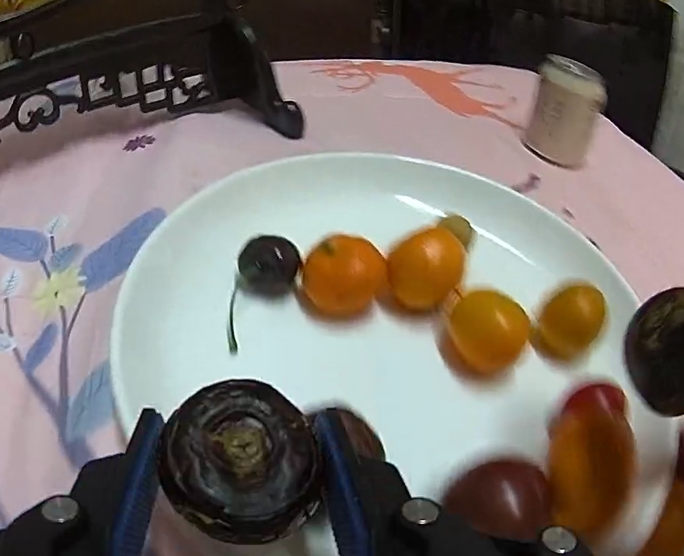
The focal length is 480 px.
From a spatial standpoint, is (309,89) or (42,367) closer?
(42,367)

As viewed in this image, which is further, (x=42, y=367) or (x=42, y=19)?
(x=42, y=19)

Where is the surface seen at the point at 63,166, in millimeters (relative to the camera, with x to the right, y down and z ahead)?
(-204, -87, 307)

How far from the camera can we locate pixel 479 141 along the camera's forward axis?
1.328 ft

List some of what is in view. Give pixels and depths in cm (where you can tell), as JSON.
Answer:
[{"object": "cherry", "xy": [270, 264], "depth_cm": 21.1}, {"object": "plum", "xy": [502, 492], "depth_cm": 12.9}, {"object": "white plate", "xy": [190, 340], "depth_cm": 19.0}, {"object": "dark brown water chestnut", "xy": [237, 473]}]

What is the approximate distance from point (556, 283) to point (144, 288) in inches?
8.54

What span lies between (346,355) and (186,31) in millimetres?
290

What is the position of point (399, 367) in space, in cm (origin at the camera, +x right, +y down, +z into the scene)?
(2.6, 3.9, 20.7)

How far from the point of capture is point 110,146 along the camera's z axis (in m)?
0.336

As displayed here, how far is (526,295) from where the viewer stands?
252 millimetres

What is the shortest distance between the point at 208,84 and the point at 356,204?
0.663 feet

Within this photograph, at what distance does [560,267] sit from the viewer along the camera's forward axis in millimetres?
258

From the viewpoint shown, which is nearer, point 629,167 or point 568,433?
point 568,433

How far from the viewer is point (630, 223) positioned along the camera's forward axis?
34.1 centimetres

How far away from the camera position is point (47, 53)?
10.38 inches

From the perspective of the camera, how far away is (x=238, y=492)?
0.301ft

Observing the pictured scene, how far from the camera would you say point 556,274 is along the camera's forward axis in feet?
0.846

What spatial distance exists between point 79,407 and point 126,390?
44 millimetres
